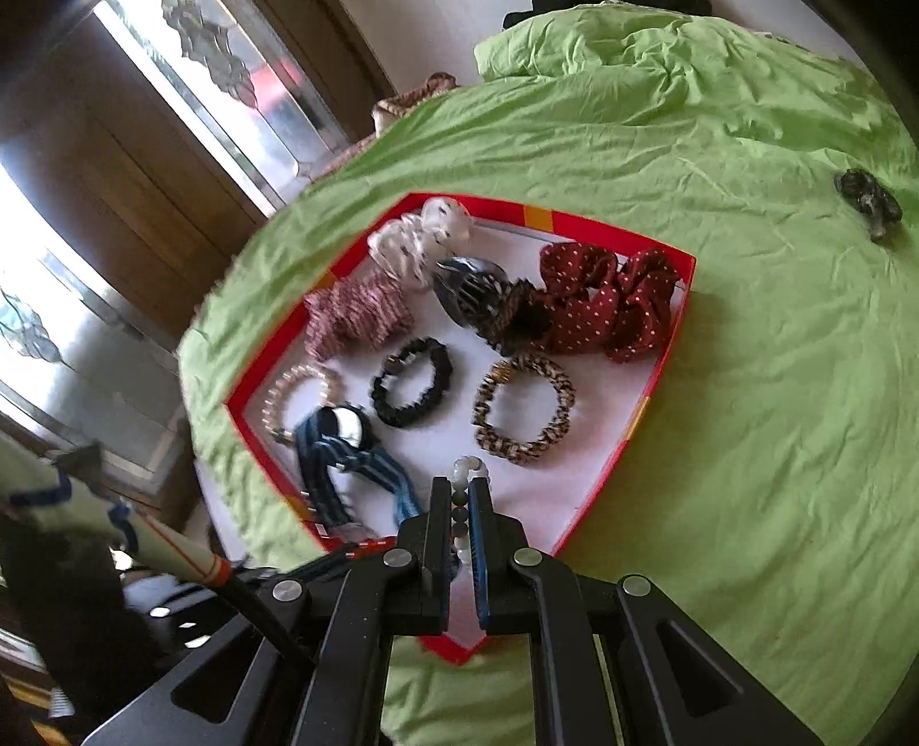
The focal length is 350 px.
[INFO] breadth of the dark scrunchie at (394, 415) (cm): 5.6
[INFO] the green sheet-the dark scrunchie at (394, 415) closer to camera: green sheet
[INFO] distance from the green sheet at (716, 514) to the dark scrunchie at (394, 415) (cm): 18.8
